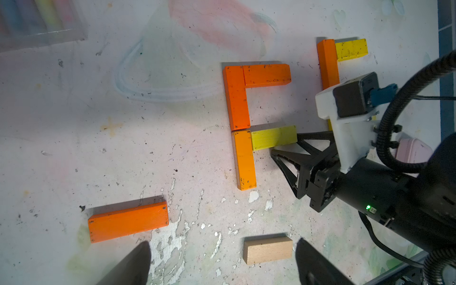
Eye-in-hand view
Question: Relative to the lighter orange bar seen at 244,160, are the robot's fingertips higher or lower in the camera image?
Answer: lower

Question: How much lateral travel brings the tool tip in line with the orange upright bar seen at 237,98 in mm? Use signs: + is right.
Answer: 21

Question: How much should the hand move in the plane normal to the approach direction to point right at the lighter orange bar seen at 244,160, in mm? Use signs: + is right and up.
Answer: (33, -35)

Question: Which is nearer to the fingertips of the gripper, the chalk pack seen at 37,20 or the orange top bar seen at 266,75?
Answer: orange top bar

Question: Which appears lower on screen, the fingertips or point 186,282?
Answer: point 186,282

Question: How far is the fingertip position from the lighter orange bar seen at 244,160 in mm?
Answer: 162

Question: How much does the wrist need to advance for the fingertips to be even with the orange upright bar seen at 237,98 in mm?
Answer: 188

